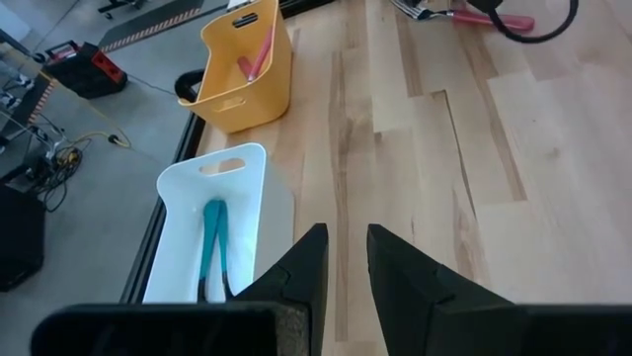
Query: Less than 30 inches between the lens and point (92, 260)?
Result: No.
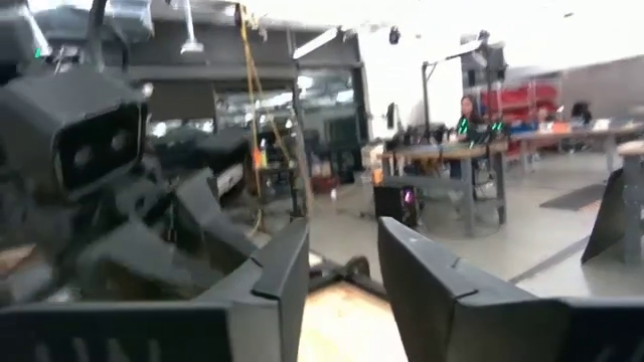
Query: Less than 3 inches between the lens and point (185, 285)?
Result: No.
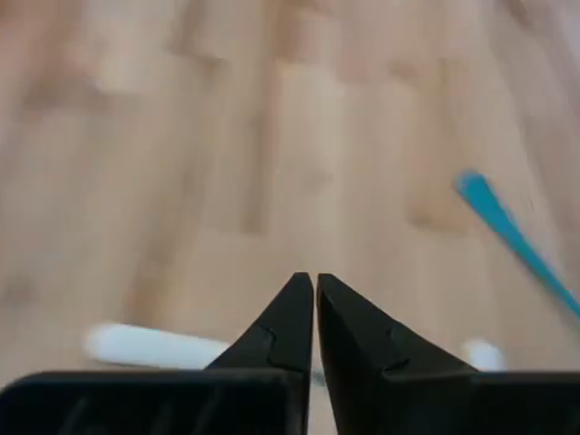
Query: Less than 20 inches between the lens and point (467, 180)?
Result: Yes.
